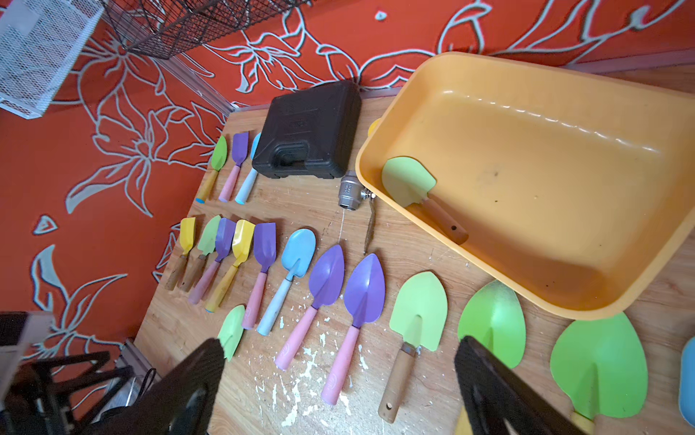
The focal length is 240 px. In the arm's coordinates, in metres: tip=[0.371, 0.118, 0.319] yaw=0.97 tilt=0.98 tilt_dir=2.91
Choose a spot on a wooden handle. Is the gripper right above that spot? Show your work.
Wooden handle: at (447, 224)
Going straight down, the gripper lands at: (444, 336)
Error right in the image ≈ 0.031 m
Error up in the image ≈ 0.137 m
Image right, in the arm's axes = (cos(yaw), sin(yaw)) = (cos(0.97), sin(0.97)) = (0.565, 0.825)
Image up, in the arm's axes = (-sin(yaw), cos(yaw)) = (-0.825, 0.565)
Move = error right × image right + error up × image up = 0.031 × (0.565, 0.825) + 0.137 × (-0.825, 0.565) = (-0.096, 0.103) m
New position = tip + move = (0.371, 0.118) + (-0.096, 0.103) = (0.275, 0.221) m
Distance to move = √((-0.096)² + 0.103²) = 0.141 m
Lined up (within 0.02 m)? 0.141 ≥ 0.02, so no
